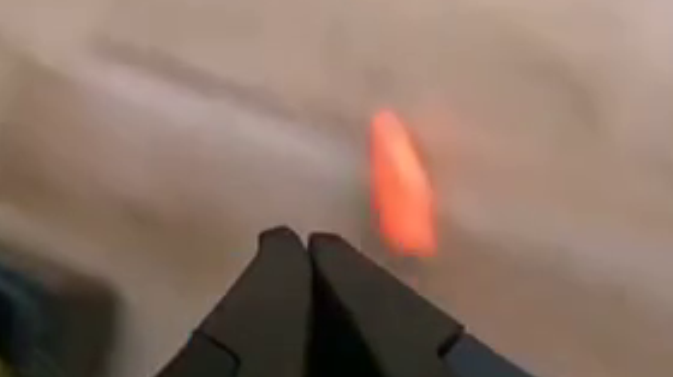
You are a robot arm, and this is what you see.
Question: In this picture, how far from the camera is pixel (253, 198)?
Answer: Close to 17.5 centimeters.

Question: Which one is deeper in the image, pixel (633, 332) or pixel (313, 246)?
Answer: That would be pixel (633, 332).

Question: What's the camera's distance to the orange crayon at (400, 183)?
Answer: About 16.2 centimeters.

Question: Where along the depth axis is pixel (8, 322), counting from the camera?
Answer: Around 19.1 centimeters.

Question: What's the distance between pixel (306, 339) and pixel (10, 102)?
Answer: They're about 14.8 centimeters apart.

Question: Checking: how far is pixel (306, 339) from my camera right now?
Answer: Its depth is about 7.4 centimeters.

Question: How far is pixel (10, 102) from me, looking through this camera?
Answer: Close to 19.2 centimeters.

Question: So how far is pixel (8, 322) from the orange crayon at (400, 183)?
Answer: 10.6 centimeters

